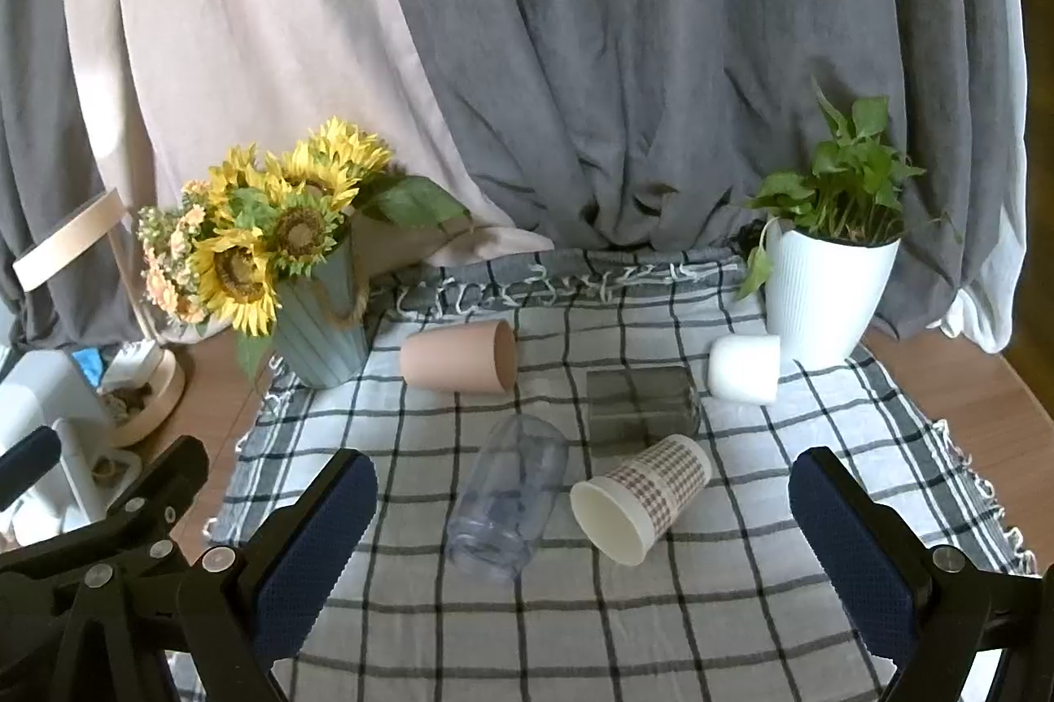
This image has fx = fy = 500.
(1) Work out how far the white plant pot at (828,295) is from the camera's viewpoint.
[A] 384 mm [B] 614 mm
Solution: A
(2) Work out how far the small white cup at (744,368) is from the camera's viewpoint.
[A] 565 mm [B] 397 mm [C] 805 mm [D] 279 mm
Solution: B
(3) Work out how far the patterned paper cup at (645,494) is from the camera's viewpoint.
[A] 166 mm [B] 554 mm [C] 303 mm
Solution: C
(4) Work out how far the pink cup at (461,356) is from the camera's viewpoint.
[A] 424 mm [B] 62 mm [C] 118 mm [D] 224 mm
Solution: A
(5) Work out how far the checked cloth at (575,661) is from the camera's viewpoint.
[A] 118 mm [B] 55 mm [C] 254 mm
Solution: C
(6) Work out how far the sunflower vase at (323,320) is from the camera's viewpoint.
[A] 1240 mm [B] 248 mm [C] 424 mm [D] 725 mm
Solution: C
